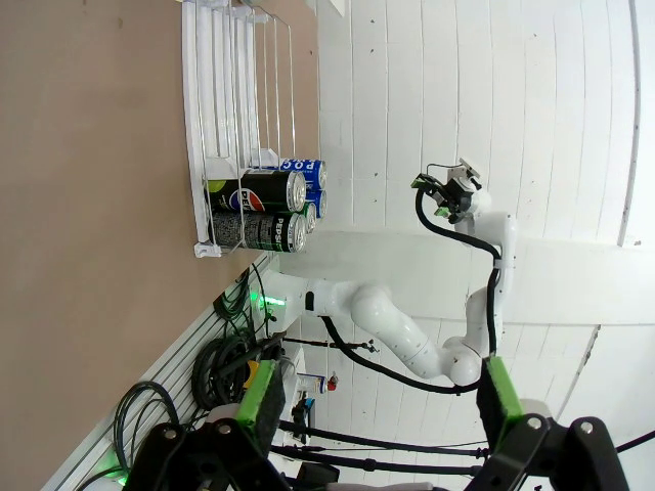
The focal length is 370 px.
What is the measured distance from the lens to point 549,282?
73.80 inches

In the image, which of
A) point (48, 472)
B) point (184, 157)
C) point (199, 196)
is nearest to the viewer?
point (48, 472)

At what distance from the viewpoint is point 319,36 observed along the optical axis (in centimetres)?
176.8

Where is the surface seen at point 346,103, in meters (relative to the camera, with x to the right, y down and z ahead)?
(0.102, -0.772, 1.862)

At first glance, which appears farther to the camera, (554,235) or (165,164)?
(554,235)

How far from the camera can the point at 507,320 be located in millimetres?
2010

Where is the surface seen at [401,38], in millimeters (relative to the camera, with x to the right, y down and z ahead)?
(384, -1088, 1672)

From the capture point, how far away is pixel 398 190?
194.8 cm

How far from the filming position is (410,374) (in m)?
2.224

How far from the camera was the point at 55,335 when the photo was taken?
0.273 meters

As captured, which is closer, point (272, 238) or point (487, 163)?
point (272, 238)

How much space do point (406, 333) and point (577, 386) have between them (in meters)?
1.967

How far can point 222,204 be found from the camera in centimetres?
49.5

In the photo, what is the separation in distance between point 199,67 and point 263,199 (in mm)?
211

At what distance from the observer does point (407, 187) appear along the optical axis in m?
1.928

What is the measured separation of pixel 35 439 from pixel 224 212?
0.379m

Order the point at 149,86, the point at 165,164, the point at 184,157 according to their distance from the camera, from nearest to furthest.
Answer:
the point at 149,86 → the point at 165,164 → the point at 184,157

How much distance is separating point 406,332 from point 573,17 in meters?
1.857

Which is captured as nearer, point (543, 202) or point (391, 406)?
point (543, 202)

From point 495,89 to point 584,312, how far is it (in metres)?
1.414

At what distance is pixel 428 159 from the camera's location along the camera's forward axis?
1.851 metres

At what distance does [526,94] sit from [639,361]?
198.2 centimetres

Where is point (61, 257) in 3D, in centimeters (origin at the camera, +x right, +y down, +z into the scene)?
(-24.5, 0.7, 28.1)
